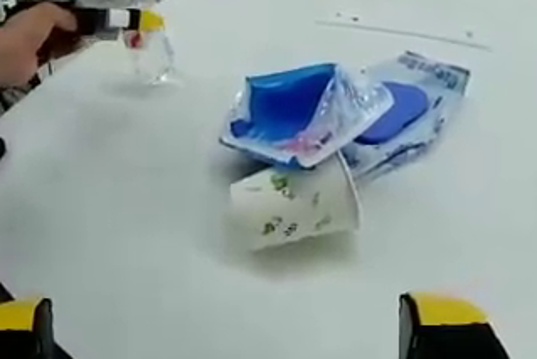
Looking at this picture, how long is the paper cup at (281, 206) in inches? ~3.3 in
